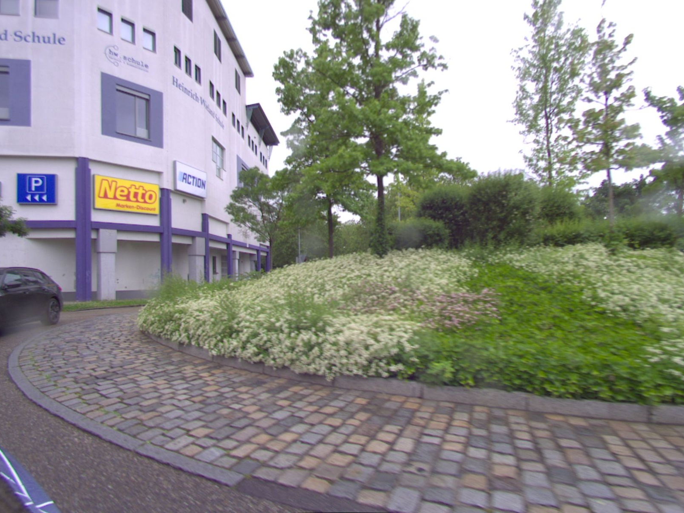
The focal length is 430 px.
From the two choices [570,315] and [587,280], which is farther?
[587,280]

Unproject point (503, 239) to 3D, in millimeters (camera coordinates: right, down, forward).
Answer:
(3553, -370, 9301)

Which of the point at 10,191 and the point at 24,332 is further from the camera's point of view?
the point at 10,191

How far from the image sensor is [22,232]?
2338 cm

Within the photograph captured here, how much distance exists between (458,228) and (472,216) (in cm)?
49

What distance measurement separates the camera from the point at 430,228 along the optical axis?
10449mm

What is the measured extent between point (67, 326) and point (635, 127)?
11453 mm

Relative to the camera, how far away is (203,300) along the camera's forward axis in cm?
690

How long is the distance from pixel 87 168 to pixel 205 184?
9039 mm

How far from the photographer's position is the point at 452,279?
6282 millimetres

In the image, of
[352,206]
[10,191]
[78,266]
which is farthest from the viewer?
[78,266]

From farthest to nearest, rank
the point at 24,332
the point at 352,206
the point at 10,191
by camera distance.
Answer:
the point at 10,191
the point at 352,206
the point at 24,332

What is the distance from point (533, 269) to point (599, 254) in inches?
49.2

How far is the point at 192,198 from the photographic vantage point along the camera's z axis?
31.2 m

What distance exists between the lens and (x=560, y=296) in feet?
19.3

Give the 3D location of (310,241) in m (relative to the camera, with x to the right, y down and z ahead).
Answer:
(-4.85, -2.27, 65.75)

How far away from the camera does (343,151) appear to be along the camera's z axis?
791cm

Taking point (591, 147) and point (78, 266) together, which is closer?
point (591, 147)

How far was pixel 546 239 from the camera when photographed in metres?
10.1

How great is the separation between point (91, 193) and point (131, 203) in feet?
7.86

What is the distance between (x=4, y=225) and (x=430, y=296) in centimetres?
2274

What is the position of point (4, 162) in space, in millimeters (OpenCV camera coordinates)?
(-18201, -4927, 23316)

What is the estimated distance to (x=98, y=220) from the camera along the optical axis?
79.8ft
